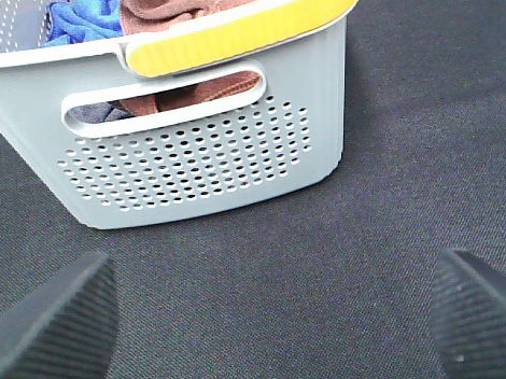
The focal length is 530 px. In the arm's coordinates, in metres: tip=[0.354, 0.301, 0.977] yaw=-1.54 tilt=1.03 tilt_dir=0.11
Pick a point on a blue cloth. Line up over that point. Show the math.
Blue cloth: at (81, 16)
Going straight down, the gripper lands: below the image
Gap right in the image ≈ -0.194 m
Gap up in the image ≈ 0.344 m
Image right, in the arm's axes = (cos(yaw), sin(yaw)) = (cos(-1.54), sin(-1.54)) = (0.031, -1.000)
Image up, in the arm's axes = (-sin(yaw), cos(yaw)) = (1.000, 0.031)
Move = gap right × image right + gap up × image up = -0.194 × (0.031, -1.000) + 0.344 × (1.000, 0.031) = (0.338, 0.205) m
Target = tip + move = (0.354, 0.301) + (0.338, 0.205) = (0.692, 0.506) m
Distance to move = √(0.338² + 0.205²) = 0.395 m
Lined up before moving (within 0.02 m)? 0.395 ≥ 0.02, so no
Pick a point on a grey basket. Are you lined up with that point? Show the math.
Grey basket: at (199, 162)
Going straight down, the gripper lands: below the image
Gap right in the image ≈ -0.072 m
Gap up in the image ≈ 0.174 m
Image right, in the arm's axes = (cos(yaw), sin(yaw)) = (cos(-1.54), sin(-1.54)) = (0.031, -1.000)
Image up, in the arm's axes = (-sin(yaw), cos(yaw)) = (1.000, 0.031)
Move = gap right × image right + gap up × image up = -0.072 × (0.031, -1.000) + 0.174 × (1.000, 0.031) = (0.172, 0.077) m
Target = tip + move = (0.354, 0.301) + (0.172, 0.077) = (0.526, 0.378) m
Distance to move = √(0.172² + 0.077²) = 0.188 m
Lined up (within 0.02 m)? 0.188 ≥ 0.02, so no
